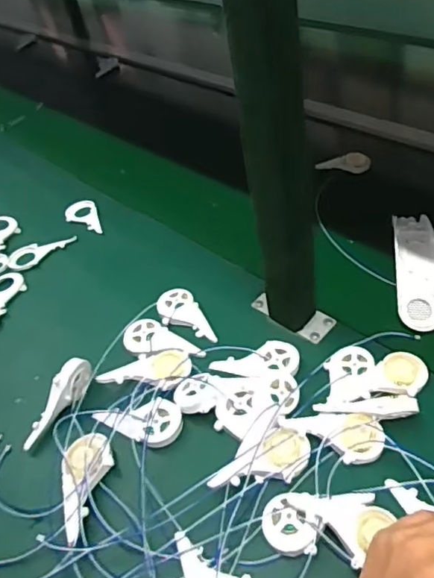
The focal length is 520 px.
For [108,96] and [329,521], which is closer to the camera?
[329,521]

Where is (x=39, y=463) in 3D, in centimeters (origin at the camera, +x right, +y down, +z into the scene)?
(-17.0, 16.7, 55.1)

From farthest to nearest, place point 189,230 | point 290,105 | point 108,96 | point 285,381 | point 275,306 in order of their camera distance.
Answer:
point 108,96 > point 189,230 > point 275,306 > point 285,381 > point 290,105

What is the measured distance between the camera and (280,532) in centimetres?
43.7

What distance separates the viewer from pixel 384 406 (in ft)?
1.55

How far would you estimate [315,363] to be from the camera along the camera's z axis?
55.1 centimetres

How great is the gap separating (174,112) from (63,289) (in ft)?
5.28

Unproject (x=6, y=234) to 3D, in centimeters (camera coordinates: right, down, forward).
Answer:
(-32.1, -8.7, 83.4)

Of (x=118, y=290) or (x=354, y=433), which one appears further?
(x=118, y=290)

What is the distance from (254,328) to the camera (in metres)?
0.61

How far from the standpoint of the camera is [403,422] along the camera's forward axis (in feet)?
1.60

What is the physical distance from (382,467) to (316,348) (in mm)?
140

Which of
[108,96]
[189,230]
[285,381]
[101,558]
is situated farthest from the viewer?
[108,96]

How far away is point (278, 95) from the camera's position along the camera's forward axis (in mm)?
410

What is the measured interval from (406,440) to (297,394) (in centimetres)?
11.1

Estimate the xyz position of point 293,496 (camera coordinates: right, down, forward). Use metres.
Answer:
(0.066, 0.172, 0.451)

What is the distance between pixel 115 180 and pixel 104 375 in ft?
1.55

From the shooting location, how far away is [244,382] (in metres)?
0.54

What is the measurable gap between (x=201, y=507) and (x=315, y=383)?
15.7 centimetres

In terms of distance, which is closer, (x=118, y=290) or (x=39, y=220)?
(x=118, y=290)

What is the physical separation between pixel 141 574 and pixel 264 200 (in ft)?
1.07

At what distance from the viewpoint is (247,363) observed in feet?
1.85

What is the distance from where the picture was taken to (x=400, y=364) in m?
0.52
